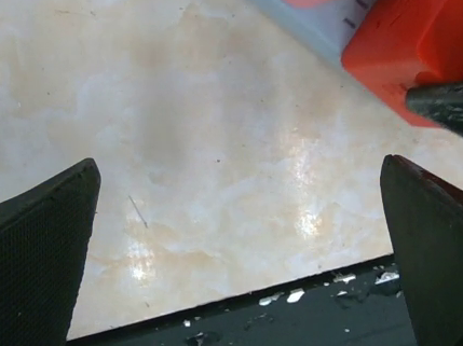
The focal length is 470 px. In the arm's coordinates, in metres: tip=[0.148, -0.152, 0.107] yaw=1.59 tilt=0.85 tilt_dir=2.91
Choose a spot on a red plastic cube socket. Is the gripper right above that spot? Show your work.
Red plastic cube socket: pixel (459, 26)
Spot straight below the gripper: (190, 133)
Gap right in the image ≈ 0.092 m
Gap up in the image ≈ 0.049 m
Image right, in the arm's axes = (cos(yaw), sin(yaw)) = (cos(1.59), sin(1.59)) = (-0.019, 1.000)
Image up, in the arm's axes = (-sin(yaw), cos(yaw)) = (-1.000, -0.019)
Move = gap right × image right + gap up × image up = 0.092 × (-0.019, 1.000) + 0.049 × (-1.000, -0.019) = (-0.051, 0.091) m
Goal = tip + move = (0.148, -0.152) + (-0.051, 0.091) = (0.097, -0.061) m
Length of the move = √((-0.051)² + 0.091²) = 0.104 m
Lined up (within 0.02 m)? 0.104 ≥ 0.02, so no
